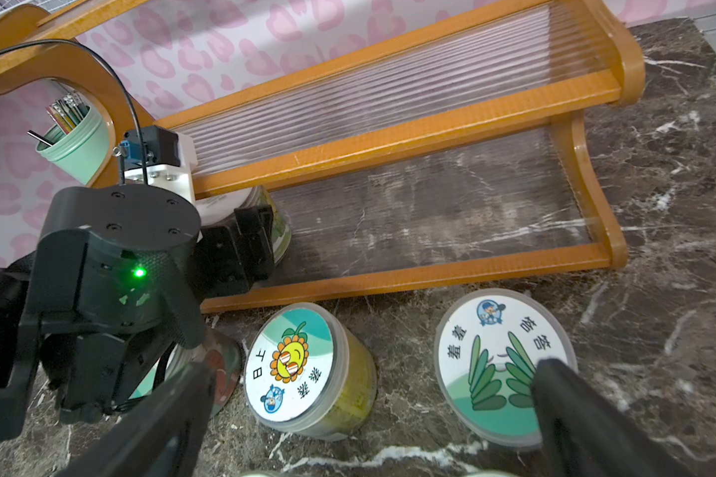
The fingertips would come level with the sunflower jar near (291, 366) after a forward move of 11.0 cm.
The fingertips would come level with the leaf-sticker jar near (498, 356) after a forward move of 8.5 cm.
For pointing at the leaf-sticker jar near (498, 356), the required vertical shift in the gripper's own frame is down.
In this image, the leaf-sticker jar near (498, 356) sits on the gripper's right.
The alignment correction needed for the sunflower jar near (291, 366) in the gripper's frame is 6.0 cm to the left and 13.9 cm down.
